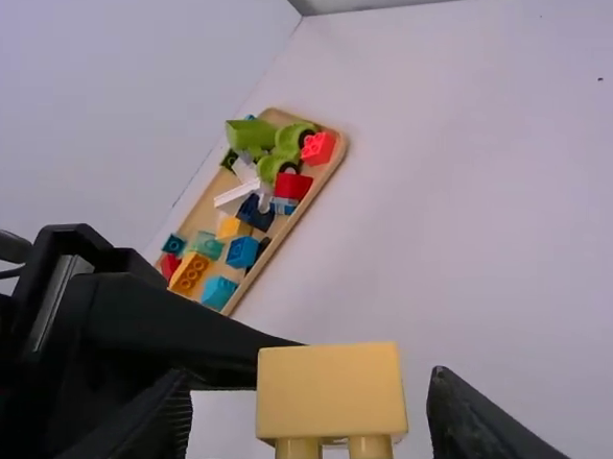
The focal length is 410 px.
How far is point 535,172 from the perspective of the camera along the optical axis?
0.968 feet

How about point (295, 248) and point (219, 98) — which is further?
point (219, 98)

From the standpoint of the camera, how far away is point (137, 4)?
2.174 feet

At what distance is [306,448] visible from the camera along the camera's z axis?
0.087m

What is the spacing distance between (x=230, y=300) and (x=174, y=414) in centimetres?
39.7

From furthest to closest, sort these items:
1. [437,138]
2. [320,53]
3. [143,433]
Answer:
1. [320,53]
2. [437,138]
3. [143,433]

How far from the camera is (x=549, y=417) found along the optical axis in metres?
0.218

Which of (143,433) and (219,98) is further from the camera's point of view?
(219,98)

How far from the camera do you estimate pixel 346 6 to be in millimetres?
687

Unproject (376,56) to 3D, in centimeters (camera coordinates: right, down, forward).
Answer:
(8.9, -22.1, 52.9)

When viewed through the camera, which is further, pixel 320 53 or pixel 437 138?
pixel 320 53

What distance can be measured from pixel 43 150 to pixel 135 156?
0.143m

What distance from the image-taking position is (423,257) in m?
0.329

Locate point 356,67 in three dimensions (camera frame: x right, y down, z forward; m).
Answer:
(0.067, -0.217, 0.553)

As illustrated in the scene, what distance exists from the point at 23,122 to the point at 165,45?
0.260 meters

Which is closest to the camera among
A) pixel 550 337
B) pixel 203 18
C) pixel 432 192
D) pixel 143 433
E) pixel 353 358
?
pixel 143 433

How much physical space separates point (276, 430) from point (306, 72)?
25.27 inches

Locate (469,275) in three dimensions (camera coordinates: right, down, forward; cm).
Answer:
(11.6, 3.3, 29.2)

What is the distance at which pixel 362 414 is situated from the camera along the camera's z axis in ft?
0.279

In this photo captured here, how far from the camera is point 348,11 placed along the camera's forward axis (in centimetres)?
69.7

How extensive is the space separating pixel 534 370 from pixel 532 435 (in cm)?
20.4

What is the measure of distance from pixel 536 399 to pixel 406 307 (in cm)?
11.0

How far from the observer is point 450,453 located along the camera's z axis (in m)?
0.080
